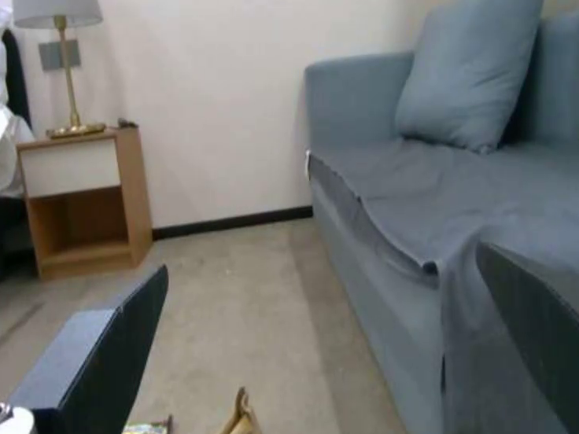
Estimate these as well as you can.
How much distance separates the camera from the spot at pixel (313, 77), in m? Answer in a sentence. Along the camera's viewing axis, the spot at pixel (313, 77) is 1.77 metres out.
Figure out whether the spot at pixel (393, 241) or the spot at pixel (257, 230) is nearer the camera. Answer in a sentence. Depth-wise, of the spot at pixel (257, 230) and the spot at pixel (393, 241), the nearer is the spot at pixel (393, 241).
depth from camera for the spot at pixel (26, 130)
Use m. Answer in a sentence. The range from the camera to the spot at pixel (26, 130) is 1.74 metres.
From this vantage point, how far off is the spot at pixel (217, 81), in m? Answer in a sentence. By my estimate, the spot at pixel (217, 81) is 1.87 metres from the camera.
